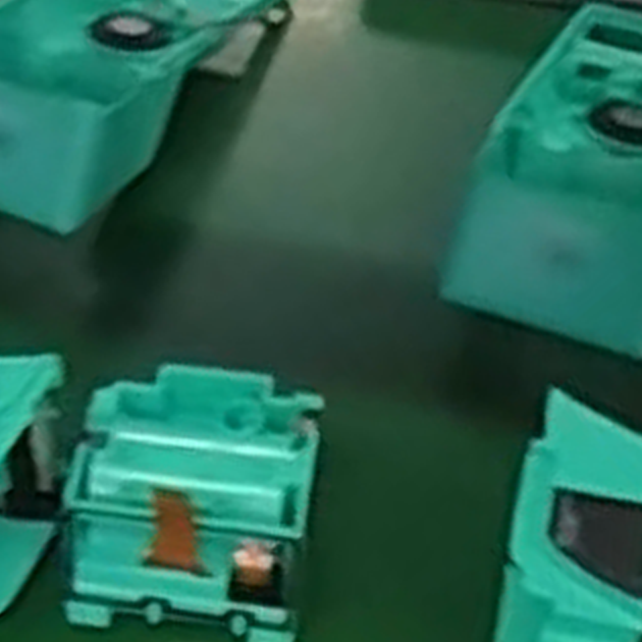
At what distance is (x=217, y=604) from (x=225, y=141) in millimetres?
236

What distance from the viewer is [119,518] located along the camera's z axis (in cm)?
50.0

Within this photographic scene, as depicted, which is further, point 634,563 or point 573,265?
point 573,265

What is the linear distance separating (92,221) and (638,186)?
204 mm

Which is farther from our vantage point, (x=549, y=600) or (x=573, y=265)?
(x=573, y=265)

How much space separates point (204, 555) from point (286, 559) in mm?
25

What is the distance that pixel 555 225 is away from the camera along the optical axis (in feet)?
1.833

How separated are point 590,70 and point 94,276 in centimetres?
21.3

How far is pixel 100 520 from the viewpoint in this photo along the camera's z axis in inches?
19.67

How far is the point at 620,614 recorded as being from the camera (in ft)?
1.433

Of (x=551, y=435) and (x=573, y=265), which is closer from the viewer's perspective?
(x=551, y=435)

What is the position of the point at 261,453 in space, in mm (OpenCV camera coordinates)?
(-19, 42, 508)

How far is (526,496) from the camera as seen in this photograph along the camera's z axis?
0.460m

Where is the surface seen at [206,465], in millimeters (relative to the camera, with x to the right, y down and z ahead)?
(-36, 45, 506)

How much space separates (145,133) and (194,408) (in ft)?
0.453

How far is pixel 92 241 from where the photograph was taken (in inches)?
24.44

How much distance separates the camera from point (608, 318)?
0.557 metres

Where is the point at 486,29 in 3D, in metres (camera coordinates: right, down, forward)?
(0.069, -0.123, 0.706)

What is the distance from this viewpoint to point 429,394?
1.934 feet

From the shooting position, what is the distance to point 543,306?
1.837 ft
